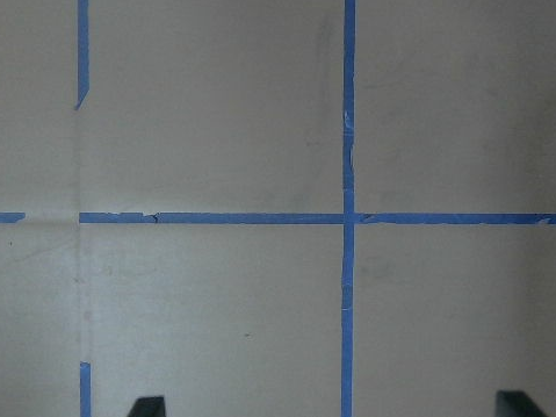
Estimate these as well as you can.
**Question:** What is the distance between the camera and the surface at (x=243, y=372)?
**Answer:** The range from the camera to the surface at (x=243, y=372) is 0.506 metres.

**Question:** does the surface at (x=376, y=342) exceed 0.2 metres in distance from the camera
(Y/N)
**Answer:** Y

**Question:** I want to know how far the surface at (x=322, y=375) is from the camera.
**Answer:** In this image, the depth of the surface at (x=322, y=375) is roughly 0.503 metres.

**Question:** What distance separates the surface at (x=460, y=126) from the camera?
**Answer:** The surface at (x=460, y=126) is at a depth of 0.485 metres.

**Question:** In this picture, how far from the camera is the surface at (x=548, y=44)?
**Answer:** In camera coordinates, the surface at (x=548, y=44) has a depth of 0.478 metres.

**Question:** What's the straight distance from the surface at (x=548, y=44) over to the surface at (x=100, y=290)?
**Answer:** Straight-line distance, the surface at (x=548, y=44) to the surface at (x=100, y=290): 0.469 metres.

